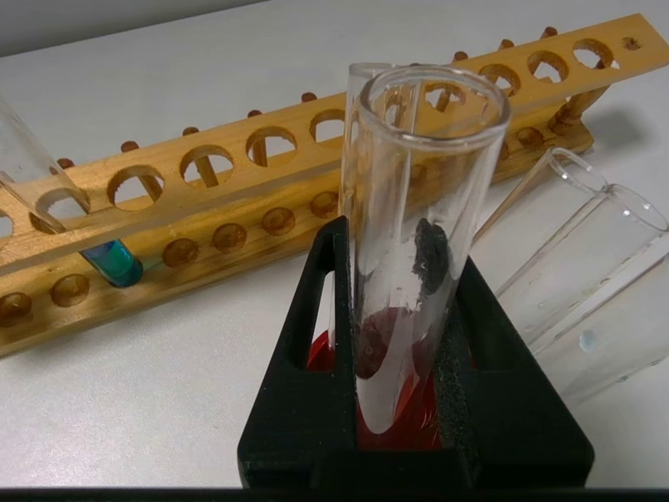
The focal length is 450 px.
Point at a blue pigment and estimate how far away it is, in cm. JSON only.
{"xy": [109, 256], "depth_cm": 21.7}
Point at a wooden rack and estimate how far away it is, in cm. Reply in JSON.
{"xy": [221, 224], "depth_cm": 26.2}
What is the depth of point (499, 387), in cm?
7.6
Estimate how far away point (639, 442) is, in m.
0.24
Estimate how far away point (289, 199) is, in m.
0.27
